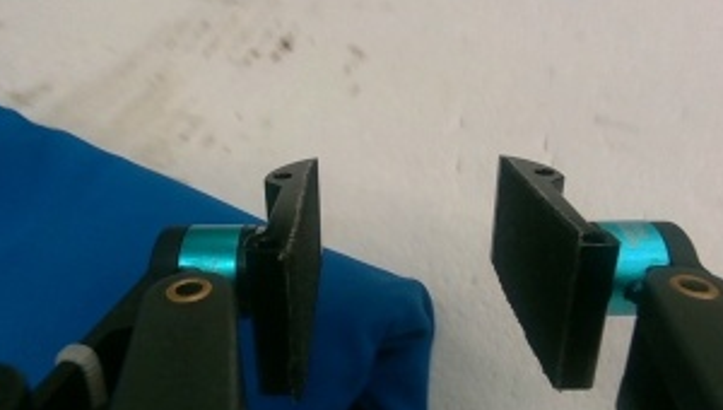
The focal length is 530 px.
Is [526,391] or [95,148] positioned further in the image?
[95,148]

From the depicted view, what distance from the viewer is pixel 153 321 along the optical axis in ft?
0.210

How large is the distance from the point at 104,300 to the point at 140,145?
0.235 feet

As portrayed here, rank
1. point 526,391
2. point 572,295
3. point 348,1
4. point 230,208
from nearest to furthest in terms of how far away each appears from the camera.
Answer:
point 572,295
point 526,391
point 230,208
point 348,1

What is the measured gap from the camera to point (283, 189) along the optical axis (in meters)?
0.095

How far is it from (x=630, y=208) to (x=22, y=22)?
289 mm

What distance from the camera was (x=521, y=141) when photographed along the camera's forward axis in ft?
0.557

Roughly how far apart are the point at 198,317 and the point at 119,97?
0.589ft

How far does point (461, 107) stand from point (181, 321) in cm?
14.0

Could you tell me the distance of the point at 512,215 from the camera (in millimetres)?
102

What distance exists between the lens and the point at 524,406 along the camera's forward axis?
0.407ft

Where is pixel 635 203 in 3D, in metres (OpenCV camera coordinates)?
(0.078, 0.000, 0.151)

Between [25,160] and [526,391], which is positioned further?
[25,160]

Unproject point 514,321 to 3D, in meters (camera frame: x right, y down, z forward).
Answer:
(0.040, 0.030, 0.136)

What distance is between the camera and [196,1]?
0.250m

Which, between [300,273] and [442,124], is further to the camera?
[442,124]

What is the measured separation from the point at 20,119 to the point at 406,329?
17.0 centimetres

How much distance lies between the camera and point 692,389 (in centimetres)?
5.6

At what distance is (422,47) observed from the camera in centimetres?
20.4

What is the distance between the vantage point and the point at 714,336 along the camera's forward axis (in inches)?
2.40

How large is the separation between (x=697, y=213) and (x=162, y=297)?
14.3cm

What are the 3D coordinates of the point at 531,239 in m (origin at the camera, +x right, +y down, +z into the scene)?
(0.030, 0.006, 0.094)

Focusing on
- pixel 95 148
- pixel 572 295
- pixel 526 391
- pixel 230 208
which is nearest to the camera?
pixel 572 295
